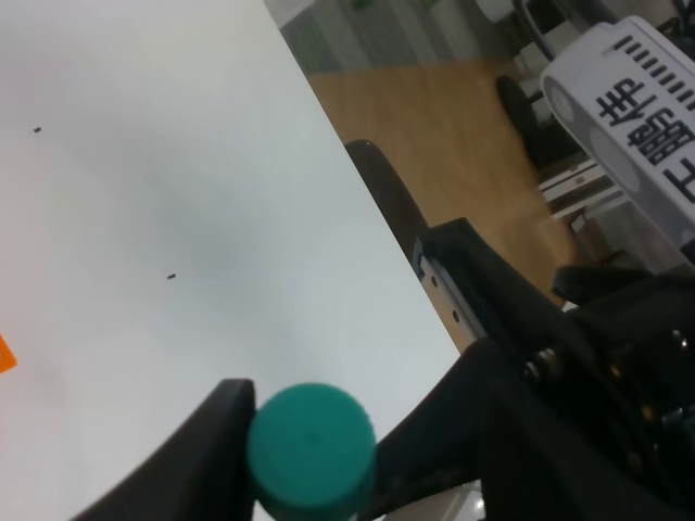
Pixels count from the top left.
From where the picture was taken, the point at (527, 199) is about 3.251 meters away.
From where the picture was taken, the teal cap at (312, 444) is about 0.107 meters away.
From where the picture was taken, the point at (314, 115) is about 0.633 meters away.
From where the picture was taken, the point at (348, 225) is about 0.604 meters away.
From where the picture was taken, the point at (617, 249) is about 3.829 meters away.
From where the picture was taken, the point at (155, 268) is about 0.428 meters away.
